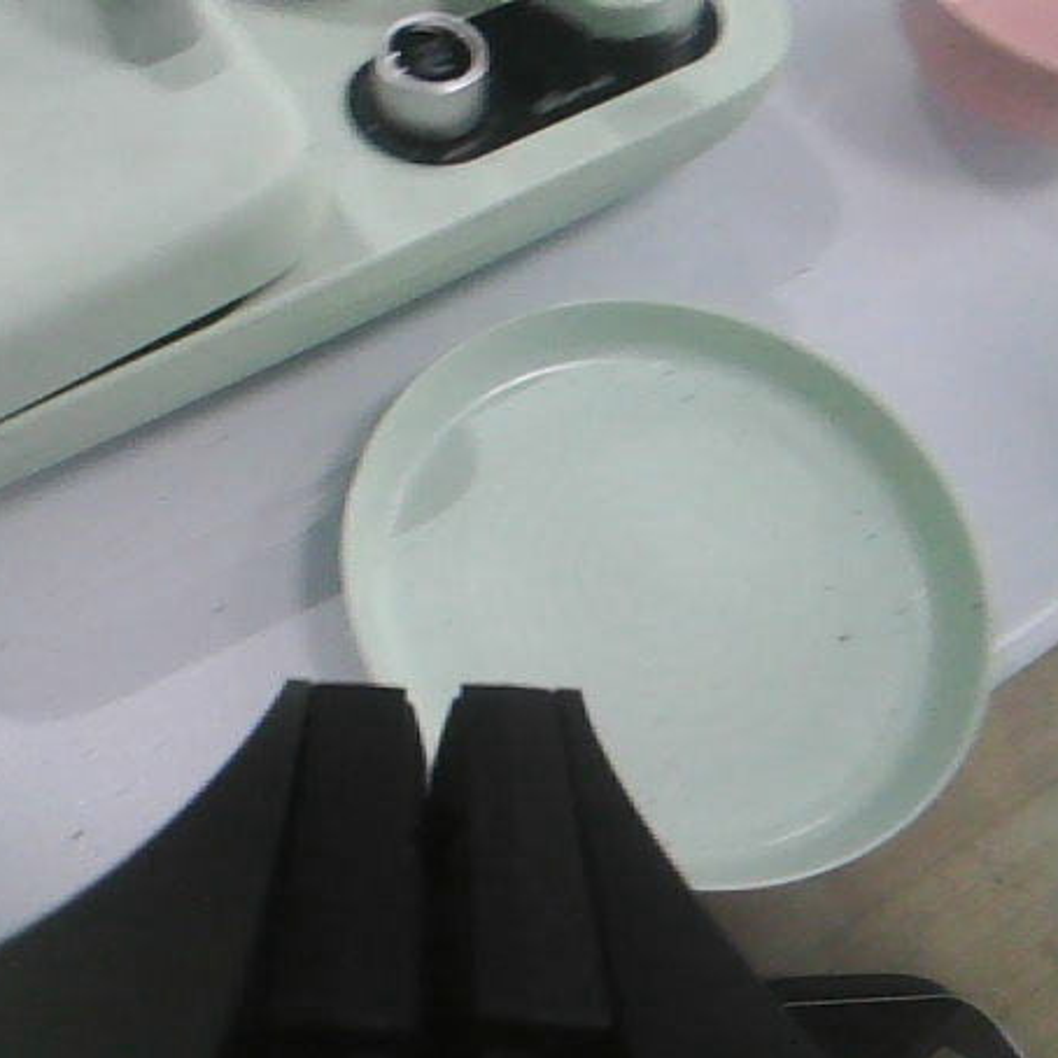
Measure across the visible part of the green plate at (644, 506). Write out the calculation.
Actual span ≈ 18.8 cm
Edge pixels: (387, 415), (971, 741)
Apparent span = √((971 - 387)² + (741 - 415)²) = 669 px
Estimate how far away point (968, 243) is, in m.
0.420
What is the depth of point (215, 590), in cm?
34.1
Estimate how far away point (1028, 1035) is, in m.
1.068
